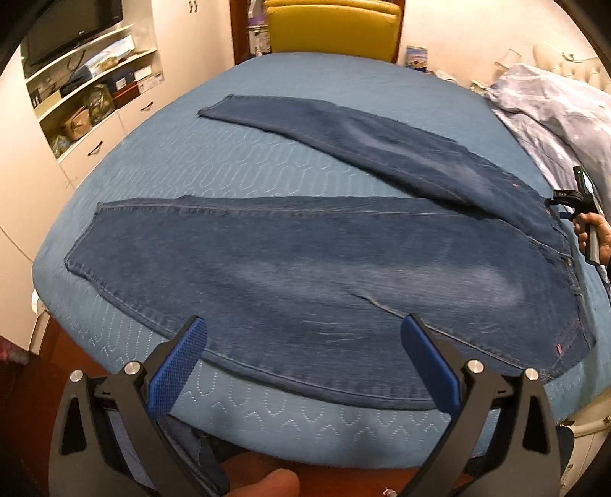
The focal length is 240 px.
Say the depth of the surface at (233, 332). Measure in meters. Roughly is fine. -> 0.20 m
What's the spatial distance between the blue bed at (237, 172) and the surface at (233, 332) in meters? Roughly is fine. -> 0.25 m
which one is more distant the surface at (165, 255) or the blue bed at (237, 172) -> the blue bed at (237, 172)
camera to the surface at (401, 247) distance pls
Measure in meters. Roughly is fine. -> 0.25 m
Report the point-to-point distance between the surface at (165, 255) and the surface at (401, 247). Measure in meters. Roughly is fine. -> 0.27 m
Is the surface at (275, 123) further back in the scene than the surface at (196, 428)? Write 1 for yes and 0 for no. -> 1
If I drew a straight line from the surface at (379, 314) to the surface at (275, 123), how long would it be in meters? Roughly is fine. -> 0.39 m
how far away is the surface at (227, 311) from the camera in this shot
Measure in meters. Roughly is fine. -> 0.21 m
